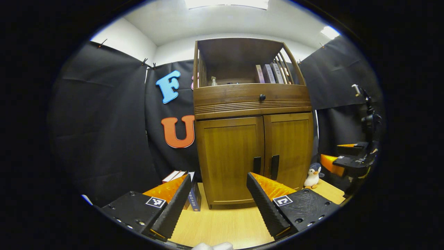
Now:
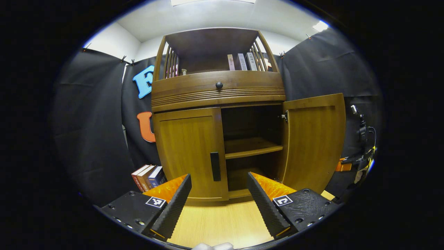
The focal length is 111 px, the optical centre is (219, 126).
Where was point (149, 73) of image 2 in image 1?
[173, 79]
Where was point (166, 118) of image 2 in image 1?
[211, 126]
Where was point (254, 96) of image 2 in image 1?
[289, 107]
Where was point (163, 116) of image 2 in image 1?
[208, 124]
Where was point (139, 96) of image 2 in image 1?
[163, 101]
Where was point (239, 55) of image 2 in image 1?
[266, 65]
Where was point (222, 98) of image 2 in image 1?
[264, 109]
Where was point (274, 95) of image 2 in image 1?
[303, 106]
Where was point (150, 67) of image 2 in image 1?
[174, 73]
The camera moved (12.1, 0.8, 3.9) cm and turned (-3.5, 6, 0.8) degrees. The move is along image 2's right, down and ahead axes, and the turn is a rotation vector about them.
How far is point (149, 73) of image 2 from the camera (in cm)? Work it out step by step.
Match in image 1: (173, 79)
Lens distortion: too large to triangulate
Depth by eye ≈ 74.7 cm
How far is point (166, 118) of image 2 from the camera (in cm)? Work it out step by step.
Match in image 1: (211, 126)
Lens distortion: too large to triangulate
Depth by eye ≈ 37.8 cm
